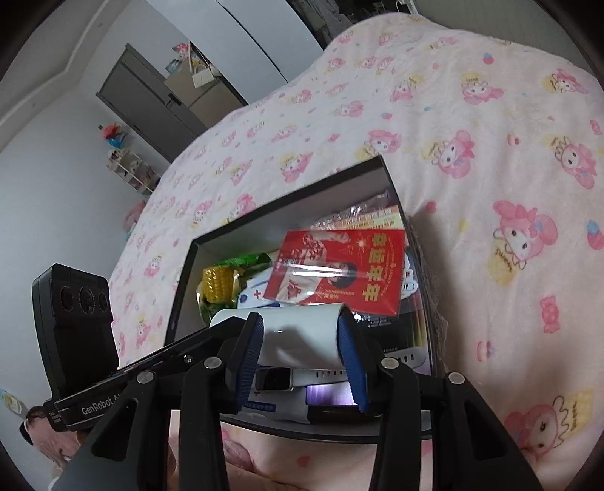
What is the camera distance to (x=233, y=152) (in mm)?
700

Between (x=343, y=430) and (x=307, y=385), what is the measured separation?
0.164ft

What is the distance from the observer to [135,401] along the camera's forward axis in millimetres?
51

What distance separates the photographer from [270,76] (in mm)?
1399

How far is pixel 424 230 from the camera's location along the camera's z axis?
0.24m

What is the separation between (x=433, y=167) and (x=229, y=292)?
318 millimetres

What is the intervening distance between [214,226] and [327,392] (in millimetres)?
451

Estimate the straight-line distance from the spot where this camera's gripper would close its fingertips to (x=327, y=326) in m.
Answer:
0.02

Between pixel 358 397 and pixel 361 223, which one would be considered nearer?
pixel 358 397

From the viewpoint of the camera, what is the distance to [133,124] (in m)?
2.00

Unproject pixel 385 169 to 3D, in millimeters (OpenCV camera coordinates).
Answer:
(84, -86, 204)

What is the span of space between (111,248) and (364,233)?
8.232 ft

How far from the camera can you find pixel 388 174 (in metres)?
0.19

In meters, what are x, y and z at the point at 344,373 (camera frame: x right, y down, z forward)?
(0.035, 0.087, 0.158)

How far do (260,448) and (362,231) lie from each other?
0.954ft

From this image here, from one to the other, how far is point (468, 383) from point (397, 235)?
170 millimetres

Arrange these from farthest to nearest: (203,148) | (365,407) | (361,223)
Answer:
(203,148), (361,223), (365,407)

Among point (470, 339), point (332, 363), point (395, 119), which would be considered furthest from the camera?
point (395, 119)

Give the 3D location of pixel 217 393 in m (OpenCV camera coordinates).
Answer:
(-0.027, 0.046, 0.065)

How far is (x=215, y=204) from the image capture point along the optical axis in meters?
0.57

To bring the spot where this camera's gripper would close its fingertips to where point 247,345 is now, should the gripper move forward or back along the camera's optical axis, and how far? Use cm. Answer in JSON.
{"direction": "back", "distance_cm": 4.0}

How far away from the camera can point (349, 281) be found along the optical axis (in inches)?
8.17

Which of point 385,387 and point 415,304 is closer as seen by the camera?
point 385,387

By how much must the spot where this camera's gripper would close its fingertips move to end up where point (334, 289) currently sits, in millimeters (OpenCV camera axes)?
(31, -7, 81)

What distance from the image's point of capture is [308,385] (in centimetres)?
17.1

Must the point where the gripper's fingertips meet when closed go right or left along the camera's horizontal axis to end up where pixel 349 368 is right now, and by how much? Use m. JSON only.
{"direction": "right", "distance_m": 0.020}

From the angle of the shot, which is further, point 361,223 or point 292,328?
point 361,223
